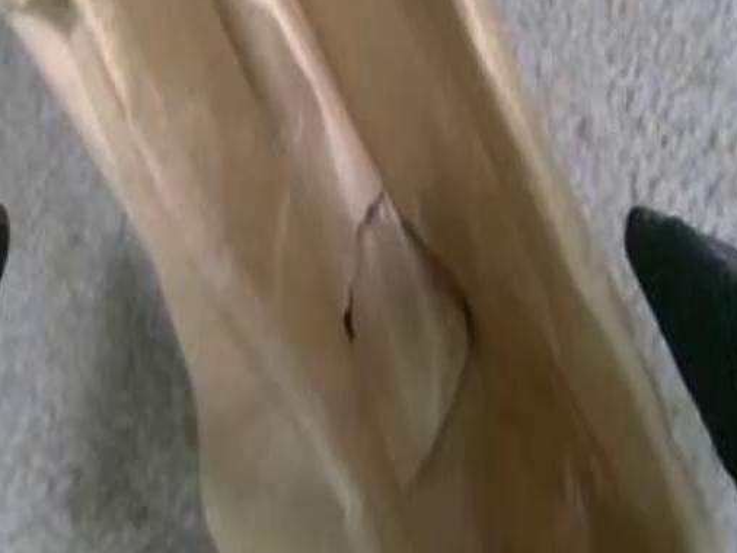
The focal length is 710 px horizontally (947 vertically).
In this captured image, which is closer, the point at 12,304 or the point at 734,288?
the point at 734,288

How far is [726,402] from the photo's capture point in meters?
0.110

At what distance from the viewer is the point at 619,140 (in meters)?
0.191

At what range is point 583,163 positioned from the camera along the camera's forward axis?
188 mm

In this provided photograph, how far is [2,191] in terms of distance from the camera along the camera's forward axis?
0.152 meters

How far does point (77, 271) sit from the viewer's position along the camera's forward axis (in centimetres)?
15.6

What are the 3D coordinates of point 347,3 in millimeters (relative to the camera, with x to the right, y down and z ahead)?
(-5, -42, 142)

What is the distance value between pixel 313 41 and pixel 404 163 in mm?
28

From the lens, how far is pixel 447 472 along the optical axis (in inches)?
6.10

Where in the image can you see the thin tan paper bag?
[315,275]

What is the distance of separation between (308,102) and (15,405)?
8.4cm

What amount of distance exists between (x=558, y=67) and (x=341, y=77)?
6.6 cm

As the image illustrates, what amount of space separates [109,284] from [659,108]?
5.64 inches

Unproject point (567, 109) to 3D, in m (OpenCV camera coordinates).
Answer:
(0.050, -0.032, 0.188)

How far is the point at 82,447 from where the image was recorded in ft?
0.512

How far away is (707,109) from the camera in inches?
7.79

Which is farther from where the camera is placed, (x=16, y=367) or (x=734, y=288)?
(x=16, y=367)
